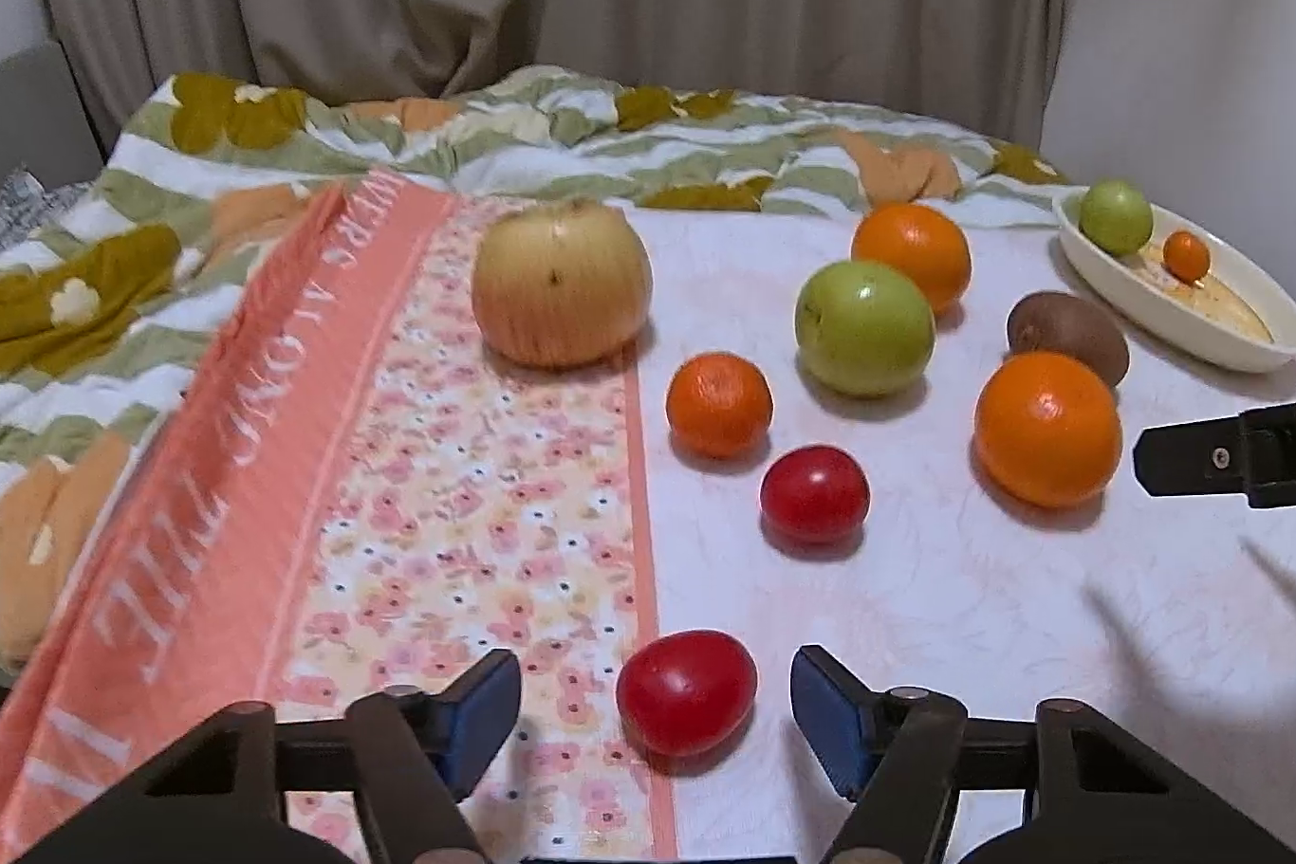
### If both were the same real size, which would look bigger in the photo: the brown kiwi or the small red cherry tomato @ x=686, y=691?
the small red cherry tomato

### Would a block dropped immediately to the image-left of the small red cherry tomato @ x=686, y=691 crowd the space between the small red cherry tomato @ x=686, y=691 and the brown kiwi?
no

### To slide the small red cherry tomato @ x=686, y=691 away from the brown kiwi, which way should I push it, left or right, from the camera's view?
left

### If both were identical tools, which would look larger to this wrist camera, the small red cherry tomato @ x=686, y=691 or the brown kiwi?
the small red cherry tomato

